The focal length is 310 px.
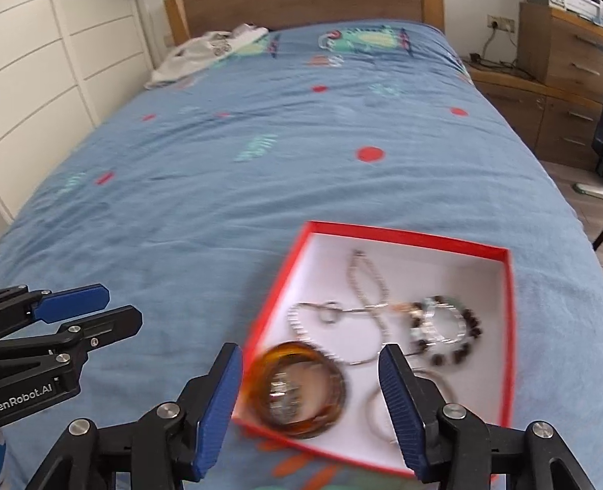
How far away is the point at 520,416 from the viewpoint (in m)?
0.173

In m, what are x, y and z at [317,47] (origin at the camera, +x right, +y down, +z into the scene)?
(0.059, -0.820, 1.115)

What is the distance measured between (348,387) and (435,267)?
0.471 ft

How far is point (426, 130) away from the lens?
1.705 feet

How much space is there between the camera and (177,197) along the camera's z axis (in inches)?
17.92

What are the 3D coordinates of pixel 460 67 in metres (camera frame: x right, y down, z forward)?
(0.616, -0.717, 0.987)

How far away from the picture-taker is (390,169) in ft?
1.398

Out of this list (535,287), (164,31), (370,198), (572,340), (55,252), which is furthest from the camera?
(164,31)

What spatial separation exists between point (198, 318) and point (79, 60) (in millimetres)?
1733

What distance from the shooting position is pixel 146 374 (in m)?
0.257

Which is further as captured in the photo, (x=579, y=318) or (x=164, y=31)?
(x=164, y=31)

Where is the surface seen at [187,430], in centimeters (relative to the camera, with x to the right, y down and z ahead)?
(-2.9, 4.6, 6.5)

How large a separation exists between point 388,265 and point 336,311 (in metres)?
0.071

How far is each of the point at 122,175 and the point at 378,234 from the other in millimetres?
535

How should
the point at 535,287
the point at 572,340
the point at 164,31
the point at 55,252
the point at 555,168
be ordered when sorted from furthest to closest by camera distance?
the point at 164,31
the point at 555,168
the point at 55,252
the point at 535,287
the point at 572,340

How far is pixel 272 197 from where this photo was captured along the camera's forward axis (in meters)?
0.414

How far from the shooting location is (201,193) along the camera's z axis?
0.451 m

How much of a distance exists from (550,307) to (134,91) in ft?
7.162

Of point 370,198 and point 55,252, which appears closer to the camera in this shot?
point 370,198

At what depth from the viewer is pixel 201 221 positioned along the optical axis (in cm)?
40.1

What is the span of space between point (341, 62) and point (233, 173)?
759mm

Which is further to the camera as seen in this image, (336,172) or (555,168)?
(555,168)

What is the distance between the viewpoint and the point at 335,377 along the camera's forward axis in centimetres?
22.2
